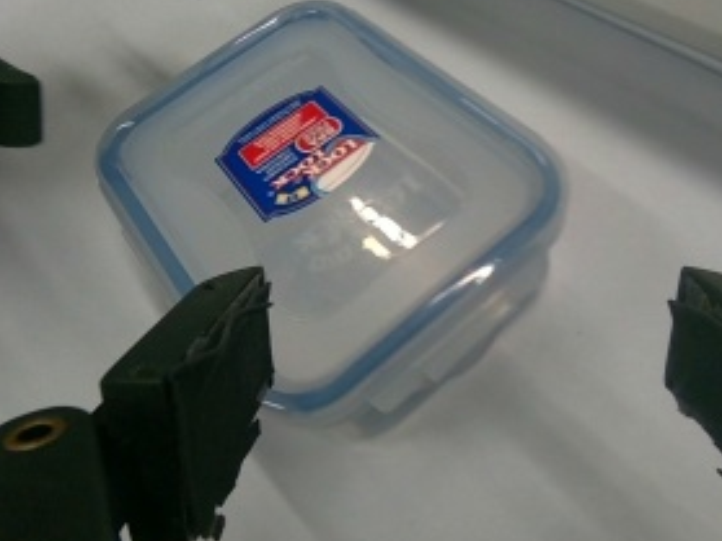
What's the distance between the spot at (648, 278) and the spot at (223, 190)? (in mm) Digits only.
Answer: 125
Find the distance between the spot at (350, 537) and the spot at (319, 218). (in mm) Digits only.
Answer: 84
Depth of the spot at (319, 218) from the viewer? (in mm) Digits only.
Answer: 138
Is the spot at (223, 190) in excess of 300 millimetres from the lens?
Answer: No
Tell me the distance from the viewpoint to the spot at (648, 278). (in mm) Digits only.
Answer: 160
Give me the range from the camera to the spot at (21, 97). (in mm) Digits only.
Answer: 142
Ranking the spot at (21, 125) and the spot at (166, 399) by distance from the camera, which comes out farther?
Answer: spot at (21, 125)
Give the depth of the spot at (350, 537) relative to the camera. (in mm) Digits only.
Answer: 149
